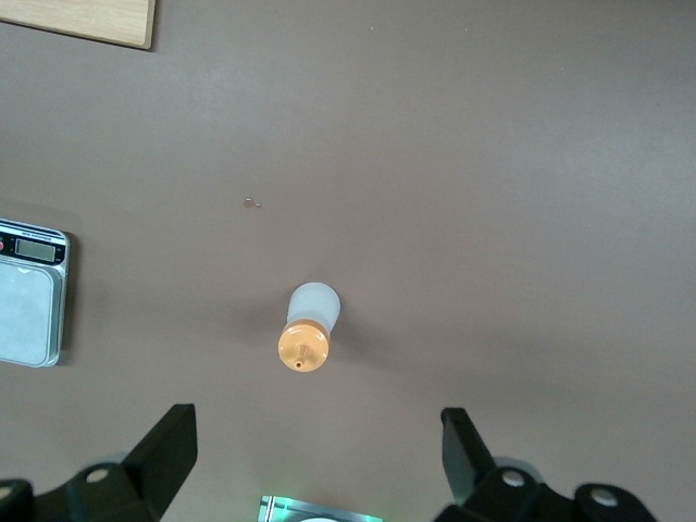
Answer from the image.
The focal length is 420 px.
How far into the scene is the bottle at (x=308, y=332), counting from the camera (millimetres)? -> The bottle at (x=308, y=332) sits about 437 mm away.
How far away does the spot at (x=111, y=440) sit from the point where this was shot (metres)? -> Maybe 0.649 m.
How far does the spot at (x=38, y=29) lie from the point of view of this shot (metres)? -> Roughly 0.544 m.
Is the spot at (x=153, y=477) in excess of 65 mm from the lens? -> Yep.
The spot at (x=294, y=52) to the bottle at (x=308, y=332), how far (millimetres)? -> About 358 mm apart.
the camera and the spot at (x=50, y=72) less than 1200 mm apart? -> Yep.
